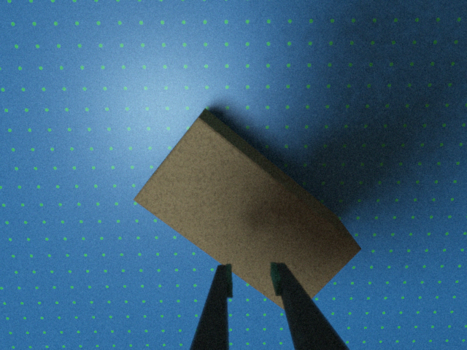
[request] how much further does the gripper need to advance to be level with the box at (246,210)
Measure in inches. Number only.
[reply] 1.5
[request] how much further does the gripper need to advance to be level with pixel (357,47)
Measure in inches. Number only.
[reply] 3.2
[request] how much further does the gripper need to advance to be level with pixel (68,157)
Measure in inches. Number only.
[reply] 3.5
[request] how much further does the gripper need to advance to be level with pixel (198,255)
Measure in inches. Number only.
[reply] 3.4
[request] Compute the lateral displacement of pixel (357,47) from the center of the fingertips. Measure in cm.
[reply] right by 6.4
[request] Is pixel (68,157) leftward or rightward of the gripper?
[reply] left
